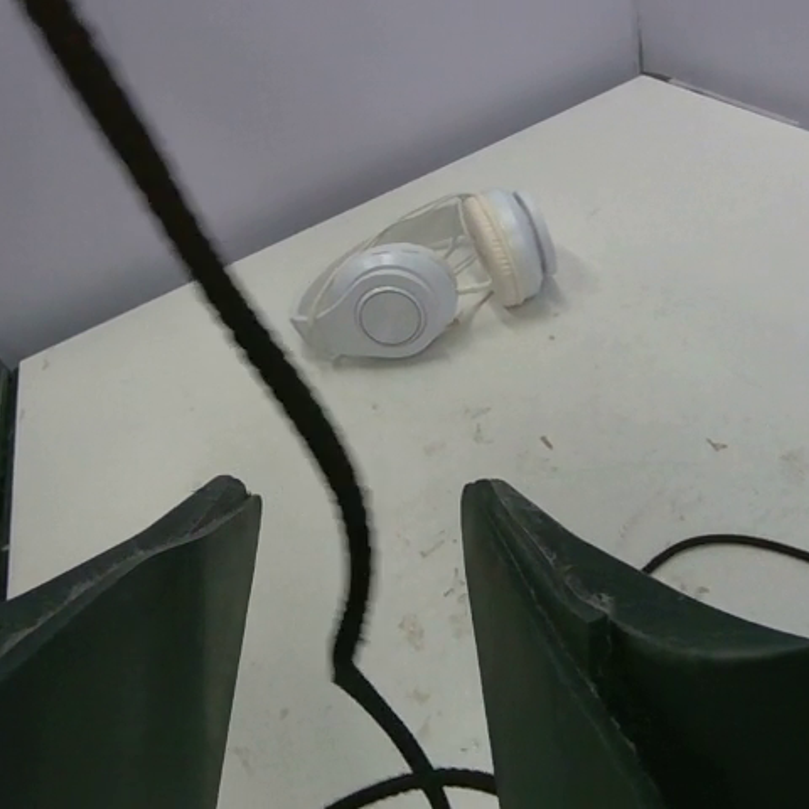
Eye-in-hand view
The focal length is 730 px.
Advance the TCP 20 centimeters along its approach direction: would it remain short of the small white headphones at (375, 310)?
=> yes
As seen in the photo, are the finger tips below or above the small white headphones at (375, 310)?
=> below
